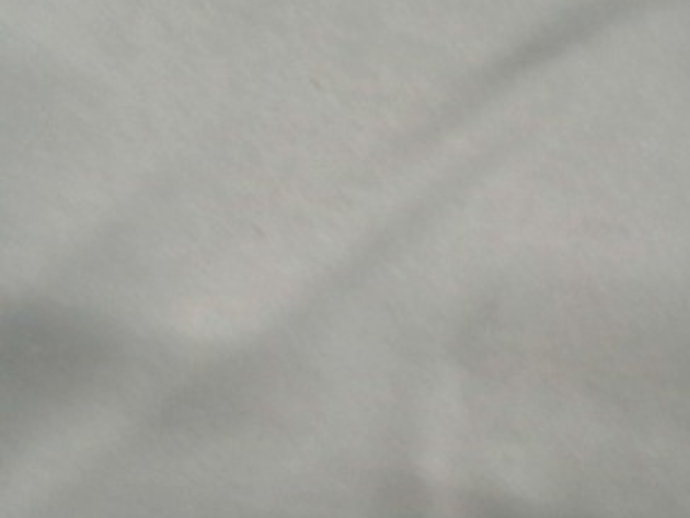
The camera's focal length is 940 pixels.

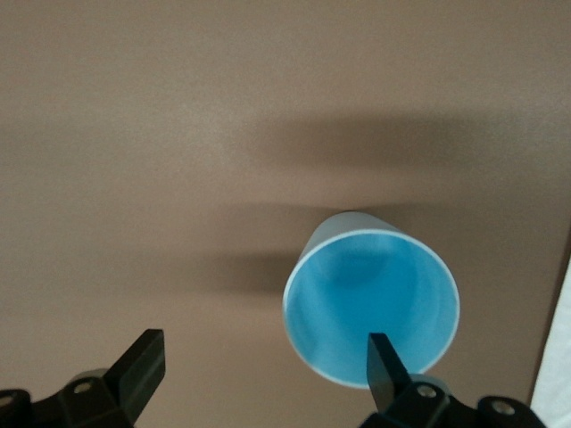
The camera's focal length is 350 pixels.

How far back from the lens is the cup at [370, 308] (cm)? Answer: Approx. 21.0 cm.
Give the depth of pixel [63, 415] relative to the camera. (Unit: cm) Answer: Approx. 9.4 cm.
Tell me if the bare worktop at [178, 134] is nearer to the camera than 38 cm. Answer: Yes.
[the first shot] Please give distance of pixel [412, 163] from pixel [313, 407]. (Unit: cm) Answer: Approx. 8.0 cm.
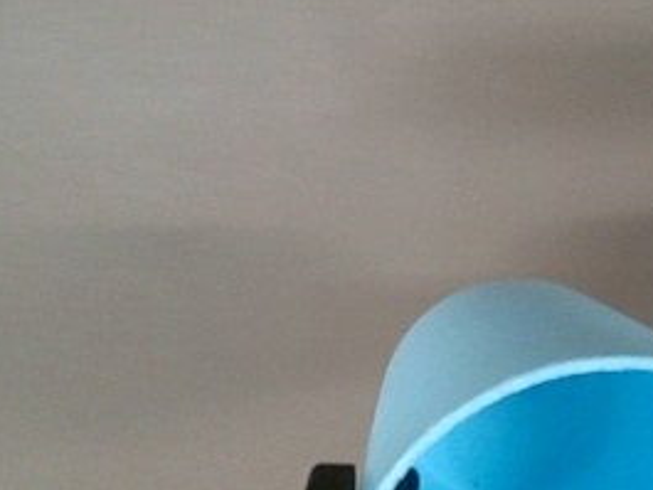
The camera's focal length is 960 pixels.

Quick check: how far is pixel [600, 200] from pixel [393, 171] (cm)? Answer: Approx. 6.9 cm.
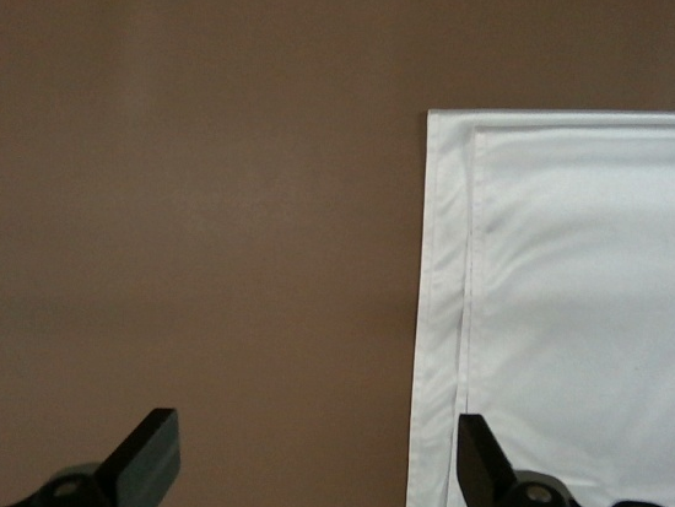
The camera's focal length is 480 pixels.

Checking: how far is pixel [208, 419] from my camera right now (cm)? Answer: Approx. 49.5 cm.
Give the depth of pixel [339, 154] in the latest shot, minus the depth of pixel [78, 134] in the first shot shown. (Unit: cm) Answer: 18.6 cm.
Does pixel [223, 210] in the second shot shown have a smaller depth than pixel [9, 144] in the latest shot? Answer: Yes.
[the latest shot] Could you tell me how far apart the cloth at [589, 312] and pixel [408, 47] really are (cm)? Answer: Approx. 30.6 cm.
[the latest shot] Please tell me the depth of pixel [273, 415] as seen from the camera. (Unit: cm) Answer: Approx. 48.8 cm.
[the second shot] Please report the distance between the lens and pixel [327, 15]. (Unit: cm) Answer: Approx. 20.0 cm.
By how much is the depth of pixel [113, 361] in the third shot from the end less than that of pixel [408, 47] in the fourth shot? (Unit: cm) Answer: 17.9 cm.
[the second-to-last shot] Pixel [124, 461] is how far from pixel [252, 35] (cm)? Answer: Approx. 15.6 cm.
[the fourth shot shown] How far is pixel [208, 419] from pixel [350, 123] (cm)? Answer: Approx. 33.3 cm.
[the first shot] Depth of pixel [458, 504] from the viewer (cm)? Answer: Approx. 29.2 cm.
